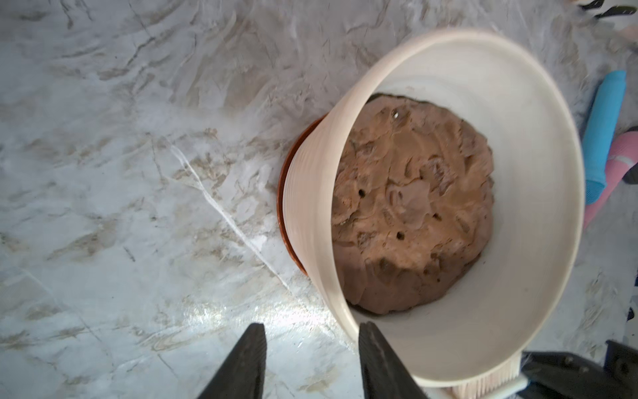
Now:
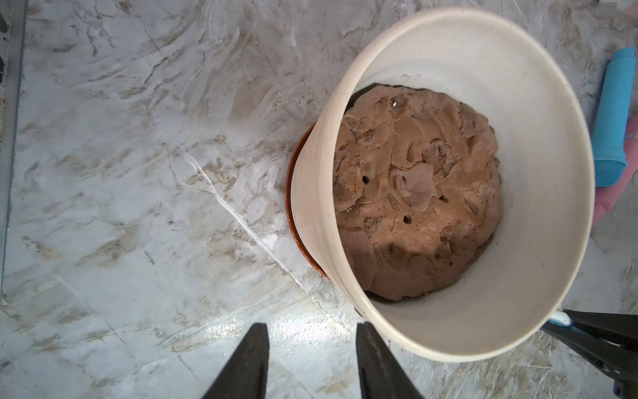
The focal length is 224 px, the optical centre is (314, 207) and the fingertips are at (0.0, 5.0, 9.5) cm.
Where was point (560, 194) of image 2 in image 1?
[549, 223]
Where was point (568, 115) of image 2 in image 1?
[566, 148]
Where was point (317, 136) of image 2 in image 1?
[322, 144]
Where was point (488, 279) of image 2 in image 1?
[472, 298]
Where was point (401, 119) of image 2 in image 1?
[402, 132]
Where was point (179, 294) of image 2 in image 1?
[161, 293]
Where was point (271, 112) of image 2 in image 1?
[267, 107]
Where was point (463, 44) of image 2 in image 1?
[472, 64]
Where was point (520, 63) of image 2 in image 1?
[526, 90]
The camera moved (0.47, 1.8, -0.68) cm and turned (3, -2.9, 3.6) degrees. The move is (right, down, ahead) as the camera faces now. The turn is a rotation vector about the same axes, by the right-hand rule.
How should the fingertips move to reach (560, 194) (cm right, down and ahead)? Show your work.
In image 1: (549, 223)
Lens distortion: small, but non-square pixels can throw off triangulation
Depth ~ 17.4 cm
Right of the camera = (x - centre x) * depth / focal length = (560 - 314) * 17.4 / 224 = 19.1 cm
Down from the camera = (y - centre y) * depth / focal length = (194 - 207) * 17.4 / 224 = -1.0 cm
Offset = (right, down, depth) - fingertips = (19.1, -1.0, 17.4) - (0.0, 5.0, 9.5) = (19.1, -6.0, 7.9) cm
Between the fingers? no
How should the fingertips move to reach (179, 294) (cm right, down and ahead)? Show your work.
In image 1: (161, 293)
Lens distortion: small
Corrected for the turn = (161, 293) rotated by (-3, 2.9, -3.6) degrees = (180, 313)
Disparity in y = 313 - 294 = 19 px
Pixels from centre = 313 - 207 = 106 px
Depth = (focal length * move down - pixels from centre * move ahead) / disparity = (224 * 1.8 - 106 * (-0.68)) / 19 = (403.2 - (-72.08)) / 19 = 475.28 / 19 = 25.0 cm
Right of the camera ~ -15.1 cm
Down from the camera ~ 9.1 cm
Offset = (right, down, depth) - fingertips = (-15.1, 9.1, 25.0) - (0.0, 5.0, 9.5) = (-15.1, 4.1, 15.5) cm
Between the fingers? no
